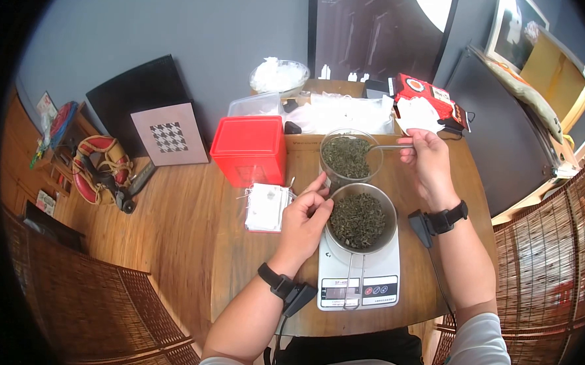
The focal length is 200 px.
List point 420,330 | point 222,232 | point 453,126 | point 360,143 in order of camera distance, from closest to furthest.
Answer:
point 360,143 < point 222,232 < point 453,126 < point 420,330

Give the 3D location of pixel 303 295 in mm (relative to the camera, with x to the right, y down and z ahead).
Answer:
(15, 191, 305)

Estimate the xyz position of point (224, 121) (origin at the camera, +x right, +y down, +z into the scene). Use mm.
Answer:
(-133, -116, 366)

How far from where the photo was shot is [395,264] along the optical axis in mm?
321

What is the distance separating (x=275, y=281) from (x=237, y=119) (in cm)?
29.4

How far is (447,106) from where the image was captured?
39.4 centimetres

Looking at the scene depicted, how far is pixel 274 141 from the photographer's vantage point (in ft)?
1.12

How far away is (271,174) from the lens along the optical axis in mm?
377

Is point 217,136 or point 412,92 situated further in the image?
point 412,92

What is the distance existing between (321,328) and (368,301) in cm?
9.9

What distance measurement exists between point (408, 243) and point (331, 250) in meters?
0.17

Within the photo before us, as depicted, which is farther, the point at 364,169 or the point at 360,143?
the point at 364,169

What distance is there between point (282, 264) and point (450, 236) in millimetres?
269

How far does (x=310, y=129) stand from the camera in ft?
1.43

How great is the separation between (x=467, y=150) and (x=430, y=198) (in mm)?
376

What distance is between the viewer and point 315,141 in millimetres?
430

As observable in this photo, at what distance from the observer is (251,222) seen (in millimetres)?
378

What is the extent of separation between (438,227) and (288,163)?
0.34m

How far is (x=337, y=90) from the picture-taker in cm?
56.6

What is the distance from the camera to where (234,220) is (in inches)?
15.86

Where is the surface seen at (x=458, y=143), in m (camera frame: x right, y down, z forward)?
(0.503, -0.115, 0.458)

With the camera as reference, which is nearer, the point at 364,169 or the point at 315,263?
the point at 315,263

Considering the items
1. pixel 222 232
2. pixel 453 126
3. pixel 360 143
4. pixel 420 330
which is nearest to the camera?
pixel 360 143
